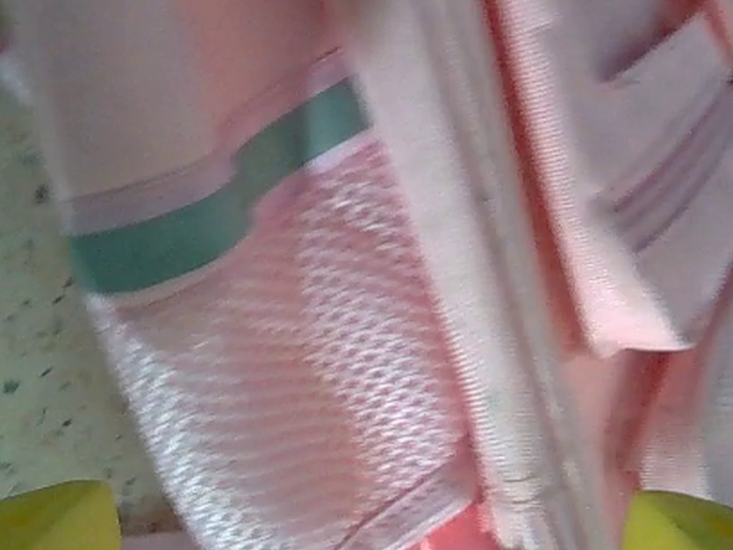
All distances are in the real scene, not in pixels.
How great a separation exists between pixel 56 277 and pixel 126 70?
0.061 m

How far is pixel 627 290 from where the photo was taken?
134 mm

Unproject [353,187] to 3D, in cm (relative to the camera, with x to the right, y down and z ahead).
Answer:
(-0.2, -1.5, 12.0)

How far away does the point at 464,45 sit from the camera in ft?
0.359

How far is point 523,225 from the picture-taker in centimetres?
12.2

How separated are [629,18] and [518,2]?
0.046 meters

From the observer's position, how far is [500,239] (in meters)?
0.117

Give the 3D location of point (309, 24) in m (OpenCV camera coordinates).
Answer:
(-0.009, -0.042, 0.117)

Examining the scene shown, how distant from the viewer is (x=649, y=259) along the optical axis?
0.136 metres

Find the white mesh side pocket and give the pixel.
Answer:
(306, 414)

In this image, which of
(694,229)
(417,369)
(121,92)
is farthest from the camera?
(694,229)

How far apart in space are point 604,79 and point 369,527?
0.097m

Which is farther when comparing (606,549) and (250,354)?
(606,549)

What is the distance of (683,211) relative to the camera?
15.0cm

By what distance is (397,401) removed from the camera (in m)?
0.129

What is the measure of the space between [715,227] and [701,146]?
19 millimetres

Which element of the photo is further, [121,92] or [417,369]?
[417,369]

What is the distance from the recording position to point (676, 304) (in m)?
0.140
